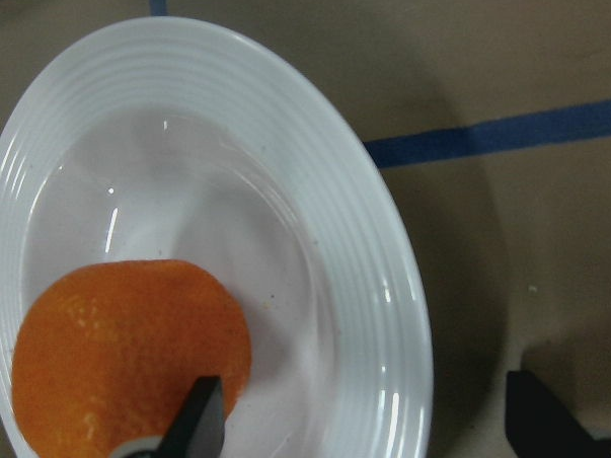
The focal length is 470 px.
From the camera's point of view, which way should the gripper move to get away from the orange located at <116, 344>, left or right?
right
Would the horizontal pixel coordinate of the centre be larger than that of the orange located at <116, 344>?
yes
